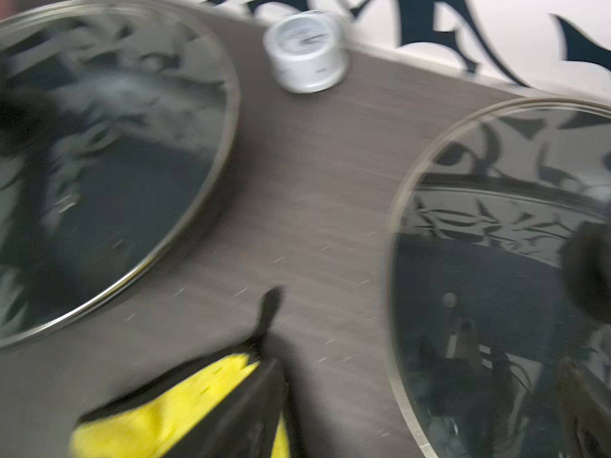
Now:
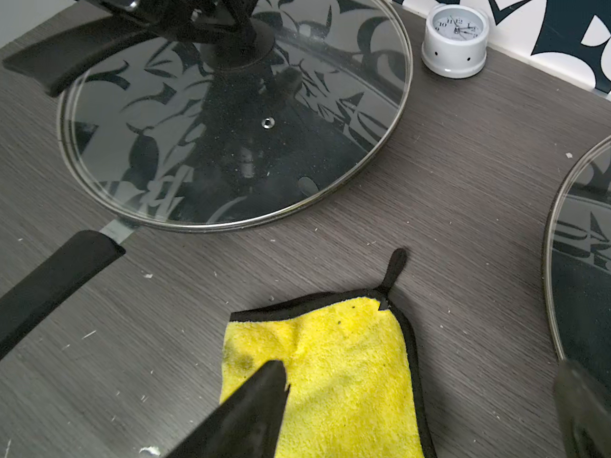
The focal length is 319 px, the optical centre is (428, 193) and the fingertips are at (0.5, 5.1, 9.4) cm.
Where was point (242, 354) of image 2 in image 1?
[96, 457]
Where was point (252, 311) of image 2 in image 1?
[106, 406]
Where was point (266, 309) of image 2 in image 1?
[123, 399]
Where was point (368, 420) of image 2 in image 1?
out of view
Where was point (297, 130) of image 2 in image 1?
[113, 197]
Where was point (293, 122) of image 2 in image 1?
[107, 189]
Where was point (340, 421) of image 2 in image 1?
out of view
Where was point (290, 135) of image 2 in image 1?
[103, 205]
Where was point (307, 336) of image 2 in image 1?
[171, 415]
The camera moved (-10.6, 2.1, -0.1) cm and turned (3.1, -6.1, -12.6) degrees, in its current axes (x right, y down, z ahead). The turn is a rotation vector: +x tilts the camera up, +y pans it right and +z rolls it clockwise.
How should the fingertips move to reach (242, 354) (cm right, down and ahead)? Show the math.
Same point in image 1: (96, 457)
Lens distortion: small
With the camera's turn undone = (96, 457) rotated by (-3.1, 6.1, 12.6) degrees = (103, 386)
Disparity in x = 103 - 242 = -139 px
Pixels from centre = 103 - 428 = -325 px
Depth = (focal length * move right - pixels from centre * move ahead) / disparity = (319 * (-10.6) - (-325) * (-0.1)) / (-139) = (-3381.4 - 32.5) / (-139) = -3413.9 / (-139) = 24.6 cm
Right of the camera: about -14.4 cm
Down from the camera: about 11.6 cm
Offset = (right, down, depth) - fingertips = (-14.4, 11.6, 24.6) - (0.5, 5.1, 9.4) = (-14.9, 6.5, 15.2) cm
Would the fingertips close on that exact spot? no
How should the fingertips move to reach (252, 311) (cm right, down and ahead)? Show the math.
Same point in image 1: (106, 406)
Lens distortion: small
With the camera's turn undone = (106, 406) rotated by (-3.1, 6.1, 12.6) degrees = (124, 341)
Disparity in x = 124 - 252 = -128 px
Pixels from centre = 124 - 428 = -304 px
Depth = (focal length * move right - pixels from centre * move ahead) / disparity = (319 * (-10.6) - (-304) * (-0.1)) / (-128) = (-3381.4 - 30.4) / (-128) = -3411.8 / (-128) = 26.7 cm
Right of the camera: about -14.7 cm
Down from the camera: about 9.2 cm
Offset = (right, down, depth) - fingertips = (-14.7, 9.2, 26.7) - (0.5, 5.1, 9.4) = (-15.2, 4.1, 17.3) cm
Would the fingertips close on that exact spot? no
